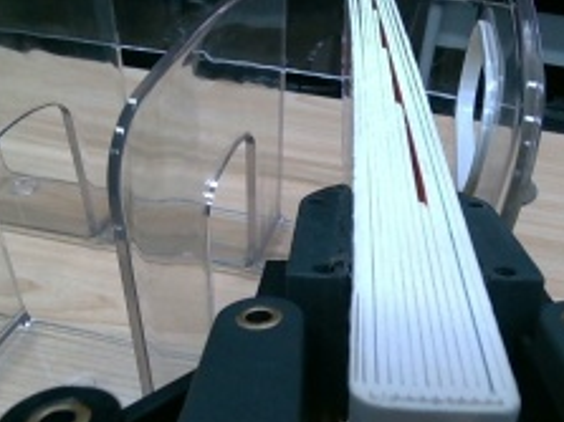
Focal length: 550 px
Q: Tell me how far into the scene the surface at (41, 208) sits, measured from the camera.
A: I'd estimate 29.9 centimetres.
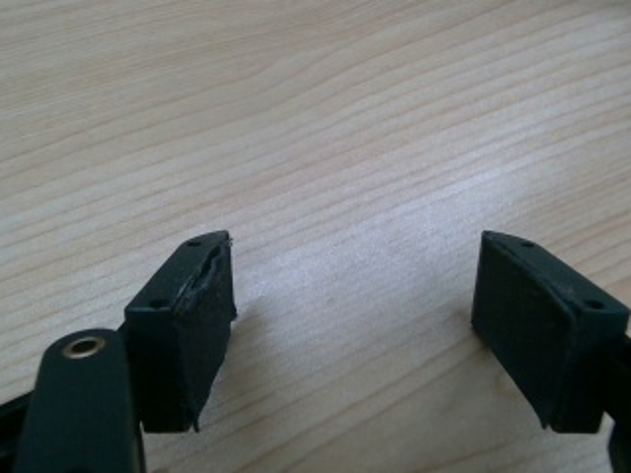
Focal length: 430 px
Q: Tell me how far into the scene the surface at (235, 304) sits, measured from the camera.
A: I'd estimate 10.8 centimetres.
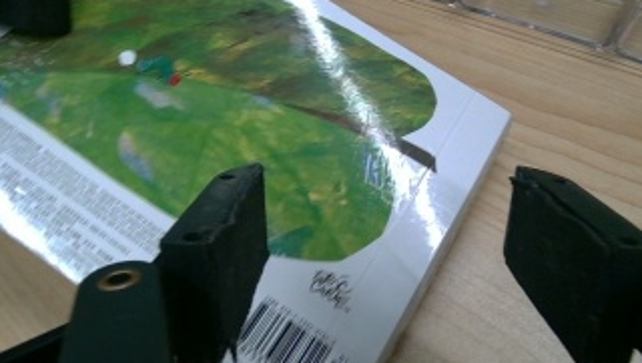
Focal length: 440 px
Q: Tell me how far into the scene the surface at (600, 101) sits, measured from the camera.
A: I'd estimate 18.2 centimetres.
